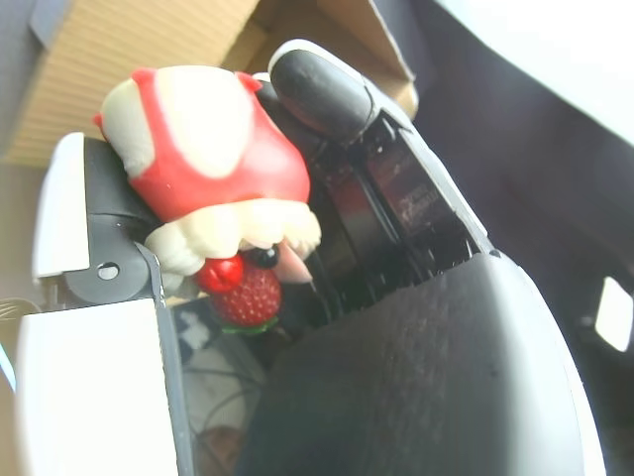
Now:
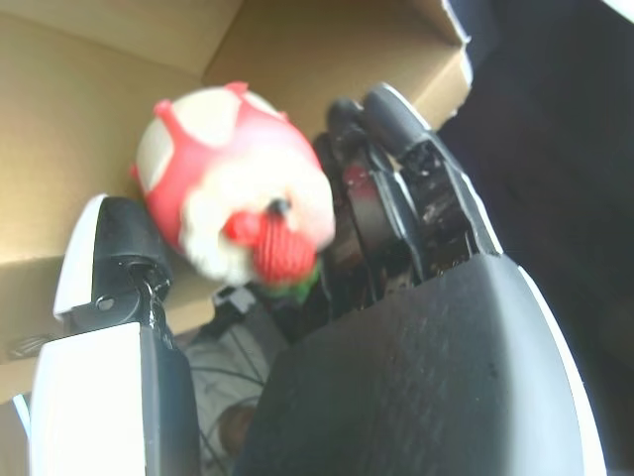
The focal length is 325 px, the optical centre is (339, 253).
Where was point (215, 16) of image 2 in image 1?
[238, 56]
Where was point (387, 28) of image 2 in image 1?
[363, 67]
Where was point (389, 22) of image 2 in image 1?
[364, 63]
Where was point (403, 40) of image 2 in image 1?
[373, 74]
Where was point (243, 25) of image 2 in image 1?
[258, 63]
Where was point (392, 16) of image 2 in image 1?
[366, 59]
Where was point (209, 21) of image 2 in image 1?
[234, 60]
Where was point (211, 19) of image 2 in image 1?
[235, 58]
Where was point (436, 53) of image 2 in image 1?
[394, 82]
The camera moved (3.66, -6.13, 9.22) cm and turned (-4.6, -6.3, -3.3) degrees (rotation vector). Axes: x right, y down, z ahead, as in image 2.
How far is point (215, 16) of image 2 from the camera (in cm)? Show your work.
In image 1: (238, 56)
Lens distortion: small
Corrected for the turn = (238, 56) rotated by (4.6, 6.3, 3.3) degrees = (284, 20)
Shift in x = 284 − 215 = 69 px
Pixels from centre = 284 − 339 = -55 px
Depth = (focal length × move right − pixels from centre × move ahead) ÷ shift = (325 × 3.66 − (-55) × 9.22) ÷ 69 = (1189.5 − (-507.1)) ÷ 69 = 1696.6 ÷ 69 = 24.6 cm
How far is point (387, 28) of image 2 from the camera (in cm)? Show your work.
In image 1: (363, 67)
Lens distortion: small
Corrected for the turn = (363, 67) rotated by (4.6, 6.3, 3.3) degrees = (414, 30)
Shift in x = 414 − 387 = 27 px
Pixels from centre = 414 − 339 = 75 px
Depth = (focal length × move right − pixels from centre × move ahead) ÷ shift = (325 × 3.66 − 75 × 9.22) ÷ 27 = (1189.5 − 691.5) ÷ 27 = 498 ÷ 27 = 18.4 cm
